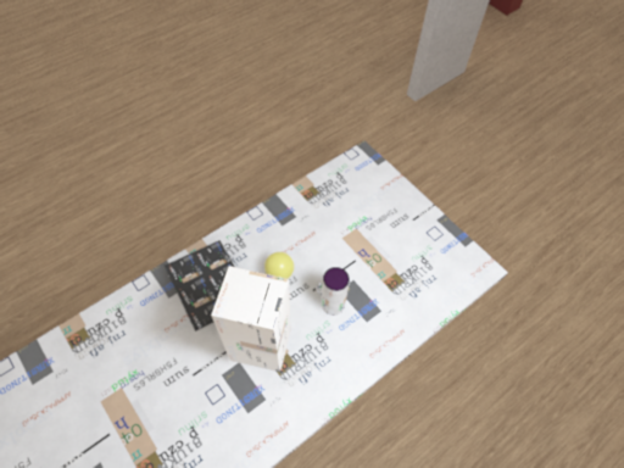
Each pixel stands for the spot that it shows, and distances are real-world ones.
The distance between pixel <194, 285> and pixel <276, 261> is 18.8 cm.
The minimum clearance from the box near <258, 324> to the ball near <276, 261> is 9.1 cm.
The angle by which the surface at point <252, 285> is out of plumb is 90 deg.
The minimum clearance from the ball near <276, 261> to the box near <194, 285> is 5.2 cm.
